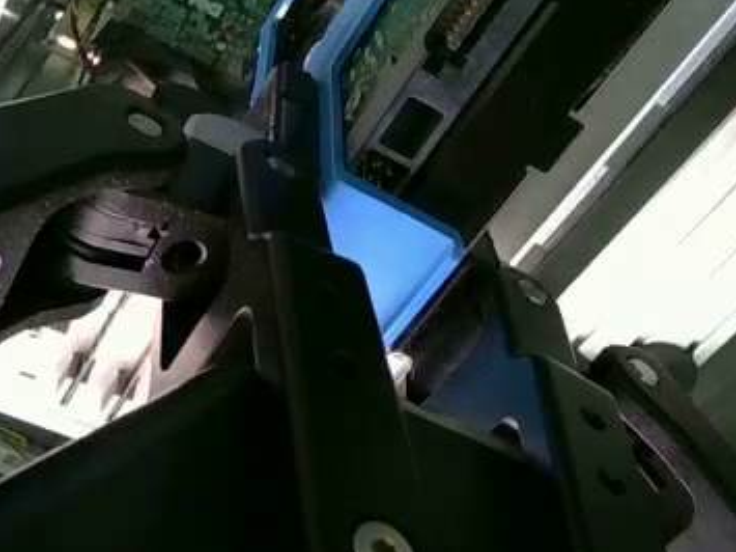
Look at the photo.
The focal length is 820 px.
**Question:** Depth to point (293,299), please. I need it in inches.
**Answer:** Roughly 3.5in from the viewpoint.

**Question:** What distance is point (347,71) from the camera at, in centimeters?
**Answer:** Somewhere near 15.4cm.

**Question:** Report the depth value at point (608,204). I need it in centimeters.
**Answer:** The depth is 34.3cm.

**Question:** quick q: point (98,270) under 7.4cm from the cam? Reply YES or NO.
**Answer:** NO.

